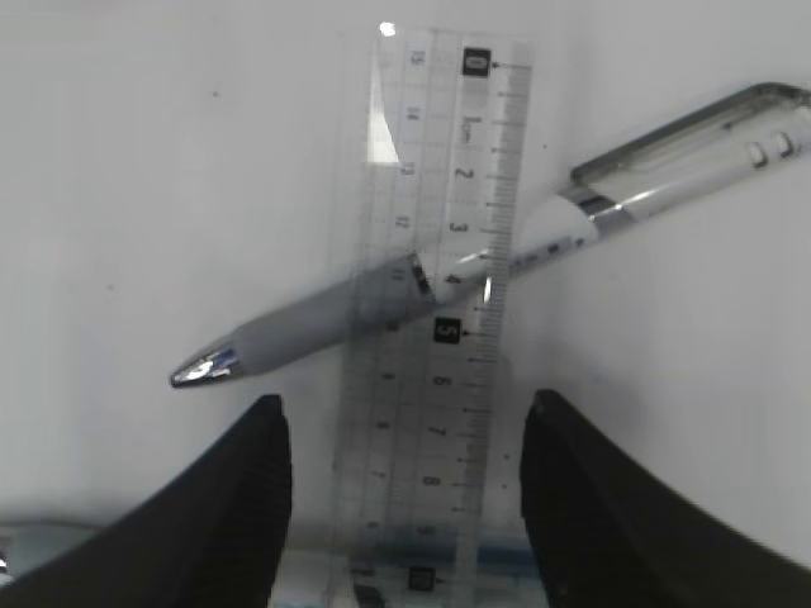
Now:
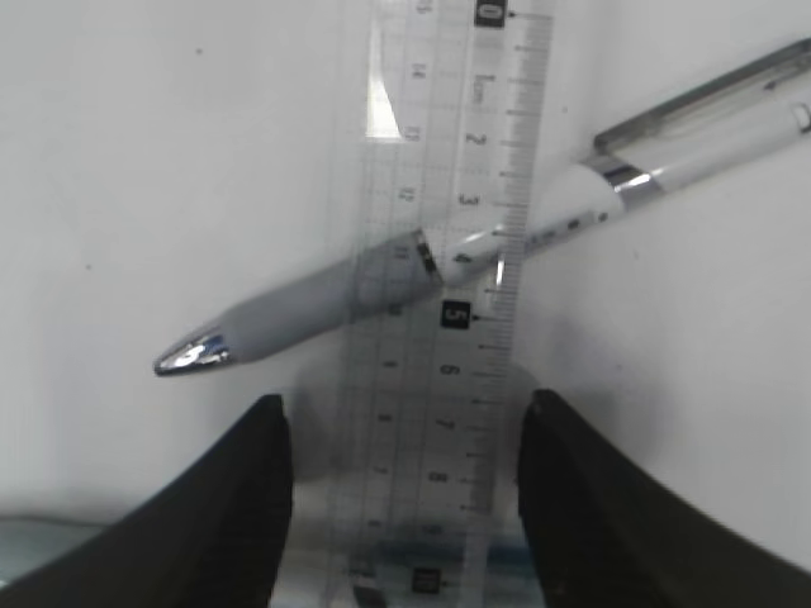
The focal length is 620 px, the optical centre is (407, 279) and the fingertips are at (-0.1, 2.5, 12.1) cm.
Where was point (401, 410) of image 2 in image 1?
[398, 418]
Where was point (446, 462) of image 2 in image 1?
[439, 467]
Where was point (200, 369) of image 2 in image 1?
[211, 381]
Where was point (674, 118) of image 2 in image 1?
[642, 154]
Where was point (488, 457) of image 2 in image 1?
[478, 462]
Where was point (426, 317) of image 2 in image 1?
[420, 333]
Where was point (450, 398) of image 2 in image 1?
[442, 407]
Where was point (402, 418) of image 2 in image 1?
[398, 426]
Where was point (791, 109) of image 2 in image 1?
[746, 147]
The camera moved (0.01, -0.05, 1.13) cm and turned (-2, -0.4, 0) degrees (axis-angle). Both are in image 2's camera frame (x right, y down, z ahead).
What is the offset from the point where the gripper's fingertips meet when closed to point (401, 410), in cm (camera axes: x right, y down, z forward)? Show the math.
Match in image 1: (398, 418)
Lens distortion: small
Corrected for the turn = (398, 418) rotated by (2, 0.4, 0) degrees = (402, 395)
Shift in y = 395 − 410 = -15 px
Pixels from centre = 395 − 279 = 116 px
Depth = (focal length × move down − pixels from centre × move ahead) ÷ shift = (620 × (-0.05) − 116 × 1.13) ÷ (-15) = (-31 − 131.08) ÷ (-15) = -162.08 ÷ (-15) = 10.8 cm
Right of the camera = (x − centre x) × depth ÷ focal length = (401 − 407) × 10.8 ÷ 620 = -0.1 cm
Down from the camera = (y − centre y) × depth ÷ focal length = (410 − 279) × 10.8 ÷ 620 = 2.3 cm
From the fingertips = (right, down, depth) − fingertips = (-0.1, 2.3, 10.8) − (-0.1, 2.5, 12.1) = (0.0, -0.2, -1.3) cm
Is that point where the fingertips would close? yes
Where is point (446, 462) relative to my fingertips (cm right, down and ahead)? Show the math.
Match in image 1: (439, 467)
Lens distortion: small
Corrected for the turn = (439, 467) rotated by (2, 0.4, 0) degrees = (443, 444)
Shift in y = 444 − 462 = -18 px
Pixels from centre = 444 − 279 = 165 px
Depth = (focal length × move down − pixels from centre × move ahead) ÷ shift = (620 × (-0.05) − 165 × 1.13) ÷ (-18) = (-31 − 186.45) ÷ (-18) = -217.45 ÷ (-18) = 12.1 cm
Right of the camera = (x − centre x) × depth ÷ focal length = (446 − 407) × 12.1 ÷ 620 = 0.8 cm
Down from the camera = (y − centre y) × depth ÷ focal length = (462 − 279) × 12.1 ÷ 620 = 3.6 cm
From the fingertips = (right, down, depth) − fingertips = (0.8, 3.6, 12.1) − (-0.1, 2.5, 12.1) = (0.9, 1.1, 0.0) cm
Is that point where the fingertips would close? yes
